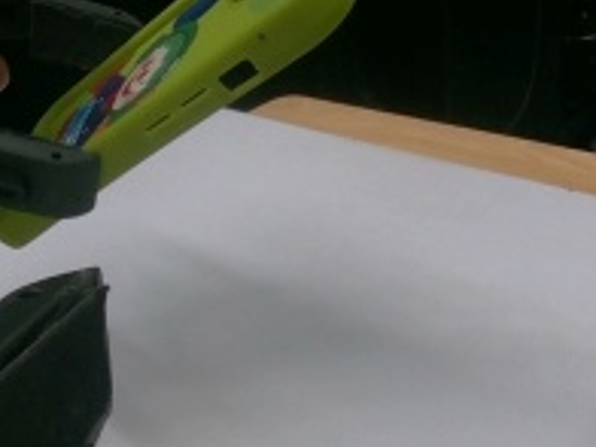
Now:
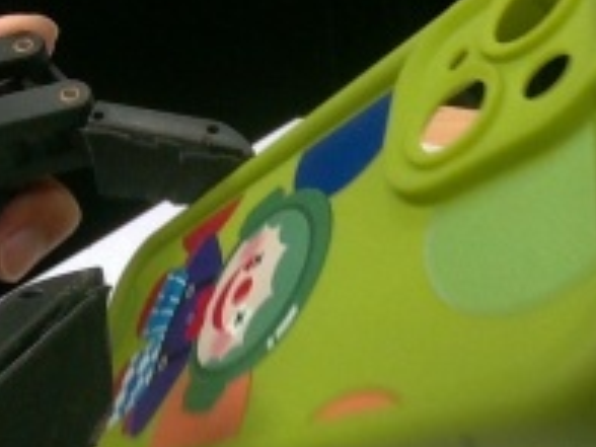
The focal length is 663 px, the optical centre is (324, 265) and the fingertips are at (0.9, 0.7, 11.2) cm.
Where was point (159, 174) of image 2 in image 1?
[78, 39]
